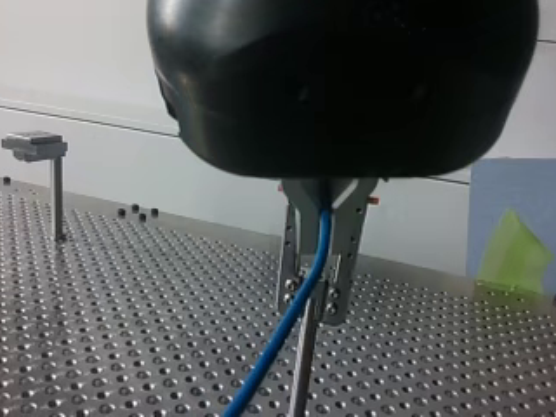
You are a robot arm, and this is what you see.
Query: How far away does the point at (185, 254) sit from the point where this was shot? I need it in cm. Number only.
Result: 57.3
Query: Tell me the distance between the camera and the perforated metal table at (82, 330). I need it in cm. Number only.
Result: 40.3
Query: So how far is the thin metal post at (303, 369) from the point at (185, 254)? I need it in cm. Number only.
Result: 35.0
